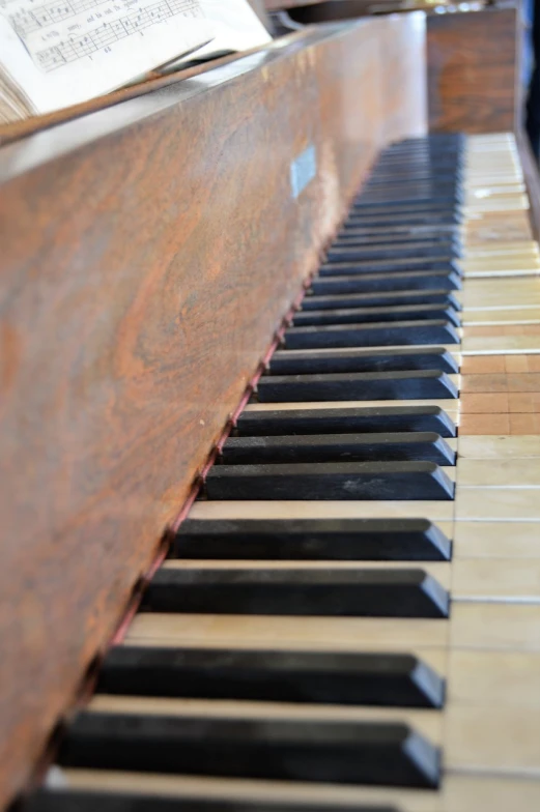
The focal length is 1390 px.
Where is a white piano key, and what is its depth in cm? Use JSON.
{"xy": [290, 632], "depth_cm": 40.0}
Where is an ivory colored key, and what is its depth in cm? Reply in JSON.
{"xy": [322, 511], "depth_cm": 45.1}
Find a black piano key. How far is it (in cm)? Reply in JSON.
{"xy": [253, 749], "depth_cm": 36.1}
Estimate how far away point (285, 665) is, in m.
0.382
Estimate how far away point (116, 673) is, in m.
0.388
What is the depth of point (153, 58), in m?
0.497
